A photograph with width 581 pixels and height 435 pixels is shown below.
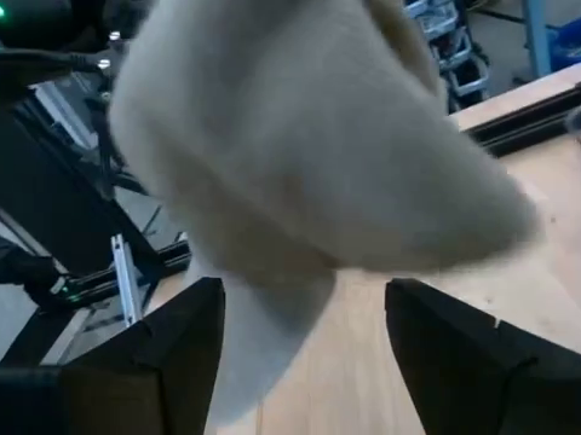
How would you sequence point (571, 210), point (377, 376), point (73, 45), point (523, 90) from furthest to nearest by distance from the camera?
point (523, 90) > point (571, 210) > point (377, 376) > point (73, 45)

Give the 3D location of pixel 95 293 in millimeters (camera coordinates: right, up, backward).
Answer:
(-381, -147, -738)

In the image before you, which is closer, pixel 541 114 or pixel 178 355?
pixel 178 355

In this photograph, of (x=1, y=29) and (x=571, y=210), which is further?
(x=571, y=210)

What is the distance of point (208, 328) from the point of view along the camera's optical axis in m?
0.08

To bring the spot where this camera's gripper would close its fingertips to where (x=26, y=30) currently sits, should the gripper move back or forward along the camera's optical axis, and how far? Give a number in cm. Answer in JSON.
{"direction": "forward", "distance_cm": 7.6}

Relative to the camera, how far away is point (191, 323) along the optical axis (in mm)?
73

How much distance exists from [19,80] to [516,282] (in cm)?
40.9

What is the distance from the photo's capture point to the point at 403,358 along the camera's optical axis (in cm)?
9.6

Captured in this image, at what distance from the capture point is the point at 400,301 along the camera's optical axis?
0.10 metres

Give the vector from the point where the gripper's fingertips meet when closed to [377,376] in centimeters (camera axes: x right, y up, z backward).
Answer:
(7.2, -12.1, -24.0)

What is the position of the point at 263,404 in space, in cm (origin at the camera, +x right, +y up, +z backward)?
(-2.7, -18.1, -37.6)

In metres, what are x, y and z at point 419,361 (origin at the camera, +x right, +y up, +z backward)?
(0.028, -0.032, -0.088)

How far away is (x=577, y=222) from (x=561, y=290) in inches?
3.52

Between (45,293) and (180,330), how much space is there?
80.7 centimetres

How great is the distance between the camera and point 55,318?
741 mm

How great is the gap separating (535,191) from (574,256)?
0.11 metres

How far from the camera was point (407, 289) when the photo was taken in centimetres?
9.6

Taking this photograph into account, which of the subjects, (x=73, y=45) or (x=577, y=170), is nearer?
(x=73, y=45)

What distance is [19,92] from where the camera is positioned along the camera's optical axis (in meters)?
0.20

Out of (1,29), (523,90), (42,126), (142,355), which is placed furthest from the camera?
(523,90)

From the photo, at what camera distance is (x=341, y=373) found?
1.204 feet

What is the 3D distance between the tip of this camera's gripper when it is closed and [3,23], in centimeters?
19.3

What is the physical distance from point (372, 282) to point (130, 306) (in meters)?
0.38

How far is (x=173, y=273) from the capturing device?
0.68 m

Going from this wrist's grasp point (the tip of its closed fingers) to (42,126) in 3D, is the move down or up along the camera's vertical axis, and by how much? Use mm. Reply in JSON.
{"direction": "up", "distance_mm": 150}

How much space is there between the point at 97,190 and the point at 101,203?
0.02m
